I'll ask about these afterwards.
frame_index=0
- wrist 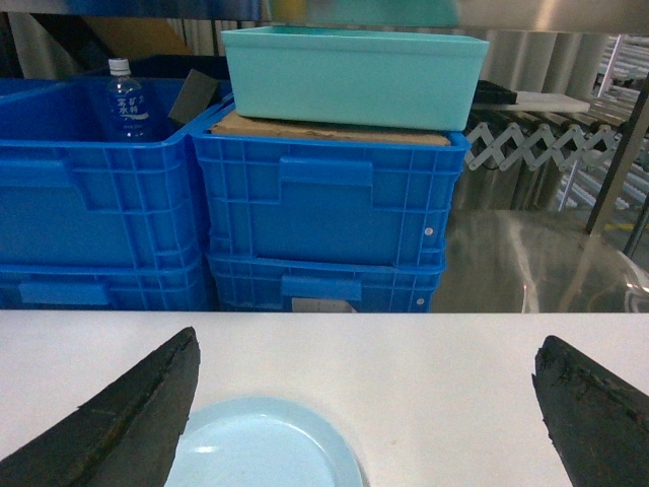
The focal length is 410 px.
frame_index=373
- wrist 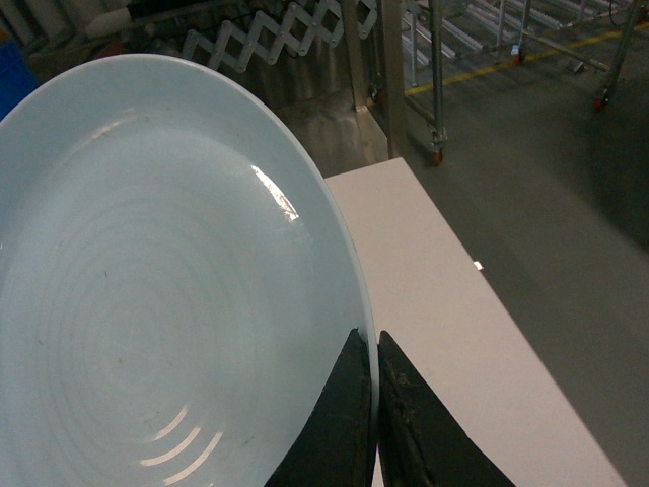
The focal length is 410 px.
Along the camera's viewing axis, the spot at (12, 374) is 0.143 m out.
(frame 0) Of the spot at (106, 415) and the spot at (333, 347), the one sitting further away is the spot at (333, 347).
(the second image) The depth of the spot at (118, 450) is 0.131 m.
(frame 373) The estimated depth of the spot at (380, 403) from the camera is 0.084 m.
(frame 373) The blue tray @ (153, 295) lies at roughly 0.133 m from the camera.
